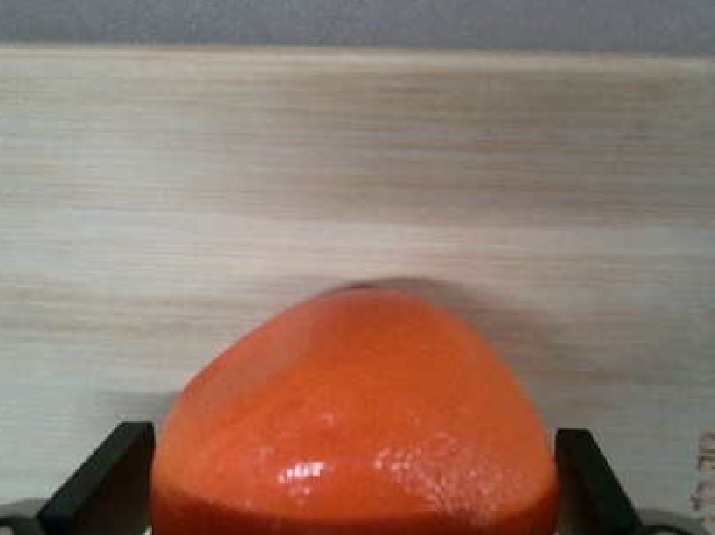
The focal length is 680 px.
Work out how much the end effector should move sideways and vertically to point at the board @ (359, 168). Answer in millimetres. Roughly is fine.

right by 2, up by 72

The orange @ (355, 457): how far above or below the gripper axis, as the wrist camera sees it, in millimetres? Roughly is fine.

up by 27

